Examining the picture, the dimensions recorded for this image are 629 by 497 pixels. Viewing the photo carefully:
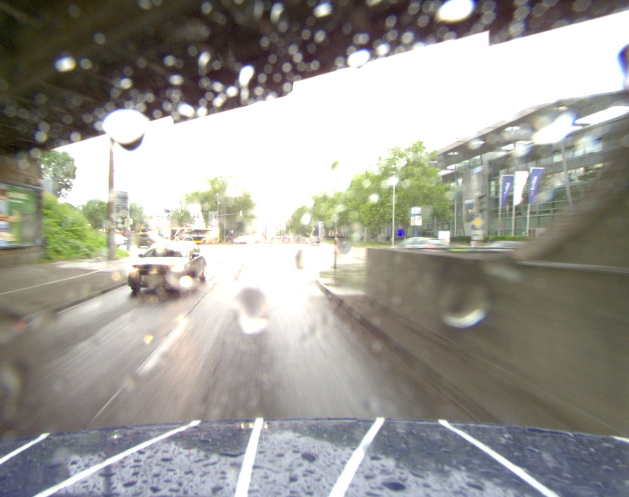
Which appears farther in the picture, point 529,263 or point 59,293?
point 59,293

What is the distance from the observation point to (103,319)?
22.2 feet

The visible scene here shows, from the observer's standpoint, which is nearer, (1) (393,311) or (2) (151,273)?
(1) (393,311)

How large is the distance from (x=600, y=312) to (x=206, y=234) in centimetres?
6936

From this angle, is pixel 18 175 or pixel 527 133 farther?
pixel 527 133

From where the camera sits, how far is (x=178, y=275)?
30.9 ft

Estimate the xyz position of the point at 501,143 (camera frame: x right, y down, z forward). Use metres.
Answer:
(30.53, -17.72, 65.81)

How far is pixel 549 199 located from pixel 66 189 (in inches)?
3083

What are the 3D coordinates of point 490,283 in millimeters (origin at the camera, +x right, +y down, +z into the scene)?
(1587, 326, 3653)

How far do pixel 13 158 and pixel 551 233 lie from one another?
2033 cm

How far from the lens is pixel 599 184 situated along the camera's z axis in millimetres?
5457

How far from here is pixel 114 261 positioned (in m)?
19.3

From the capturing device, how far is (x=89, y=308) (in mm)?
7841

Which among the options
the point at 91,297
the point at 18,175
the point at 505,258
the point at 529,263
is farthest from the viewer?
the point at 18,175

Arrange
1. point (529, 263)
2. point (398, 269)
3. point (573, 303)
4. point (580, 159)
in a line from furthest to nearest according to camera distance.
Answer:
point (580, 159) > point (398, 269) > point (529, 263) > point (573, 303)

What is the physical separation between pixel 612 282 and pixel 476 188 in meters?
77.8

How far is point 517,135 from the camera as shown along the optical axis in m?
60.4

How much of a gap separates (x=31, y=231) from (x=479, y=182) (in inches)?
3018

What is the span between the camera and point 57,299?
822 centimetres

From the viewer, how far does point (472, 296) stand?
3955mm

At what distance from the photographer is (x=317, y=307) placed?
8.48m

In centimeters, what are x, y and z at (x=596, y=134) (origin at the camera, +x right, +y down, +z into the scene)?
(3655, -1519, 5391)

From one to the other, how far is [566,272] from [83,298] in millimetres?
9859
